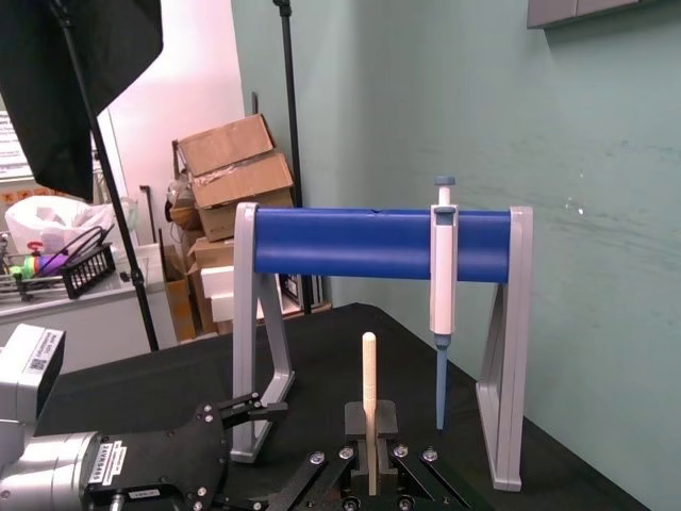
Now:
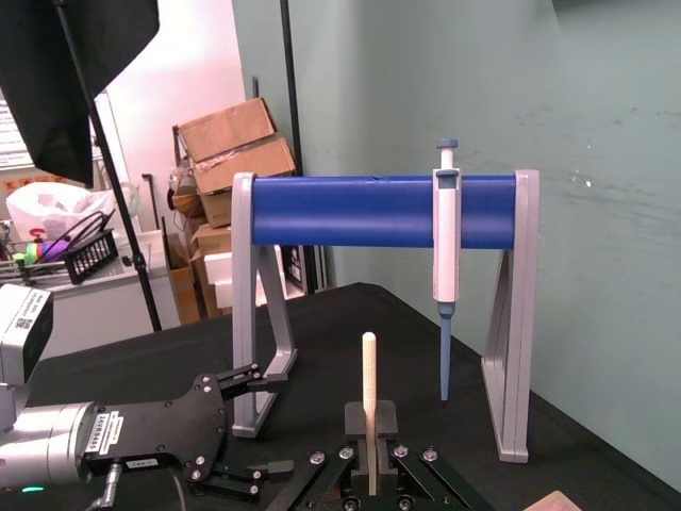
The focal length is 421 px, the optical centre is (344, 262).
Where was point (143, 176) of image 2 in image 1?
[140, 187]
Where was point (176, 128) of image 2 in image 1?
[175, 142]
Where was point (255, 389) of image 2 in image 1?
[255, 417]
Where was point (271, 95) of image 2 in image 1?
[271, 111]
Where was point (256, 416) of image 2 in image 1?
[255, 441]
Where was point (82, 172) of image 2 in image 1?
[83, 190]
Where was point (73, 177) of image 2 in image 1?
[74, 193]
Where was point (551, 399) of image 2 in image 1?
[544, 425]
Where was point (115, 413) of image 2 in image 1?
[118, 443]
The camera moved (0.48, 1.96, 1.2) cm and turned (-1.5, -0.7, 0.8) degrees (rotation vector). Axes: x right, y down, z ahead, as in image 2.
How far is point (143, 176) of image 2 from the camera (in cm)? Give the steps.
Match in image 1: (140, 187)
Lens distortion: small
With the camera's turn undone = (140, 187) rotated by (1.5, 0.7, -0.8) degrees = (144, 179)
Shift in y = 179 − 176 = 3 px, too small to triangulate
Depth by eye ≈ 239.9 cm
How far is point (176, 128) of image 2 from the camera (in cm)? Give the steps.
Match in image 1: (175, 142)
Lens distortion: small
With the camera's turn undone = (175, 142) rotated by (1.5, 0.7, -0.8) degrees = (178, 133)
Shift in y = 133 − 128 = 5 px, too small to triangulate
Depth by eye ≈ 166.1 cm
